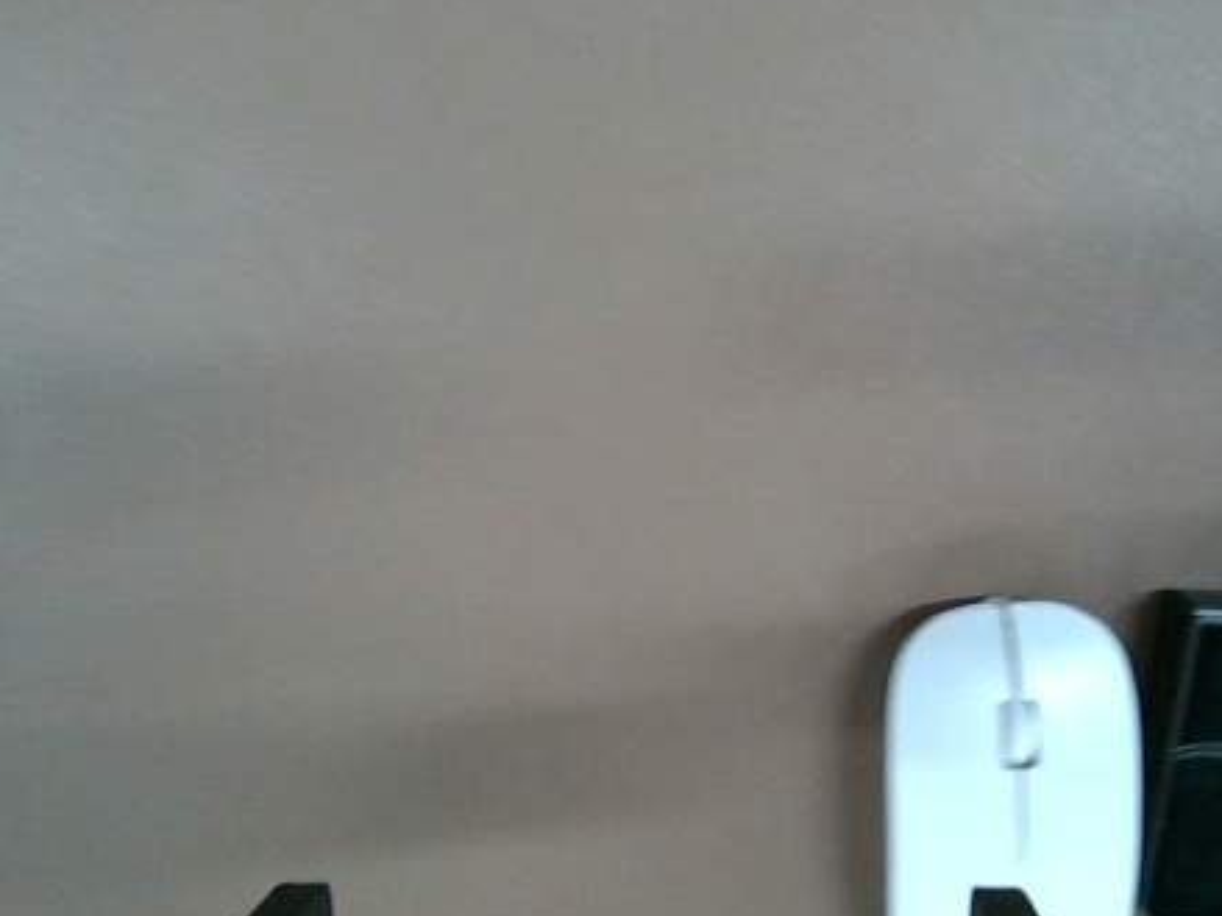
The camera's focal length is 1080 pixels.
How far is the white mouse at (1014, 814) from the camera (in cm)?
24.3
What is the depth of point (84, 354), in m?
0.225
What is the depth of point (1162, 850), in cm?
25.7
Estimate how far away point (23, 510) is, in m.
0.232
